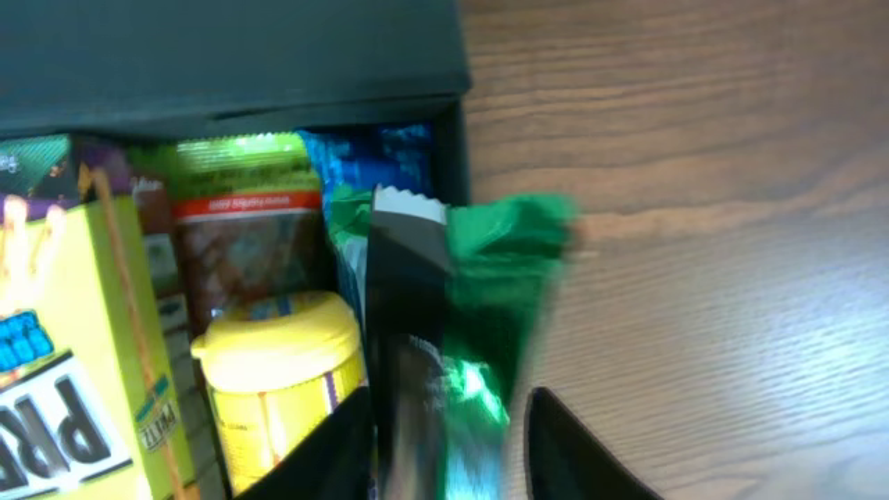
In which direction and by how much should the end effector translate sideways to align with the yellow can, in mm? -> The TCP must translate sideways to align with the yellow can, by 57 mm left.
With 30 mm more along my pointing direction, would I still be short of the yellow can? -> yes
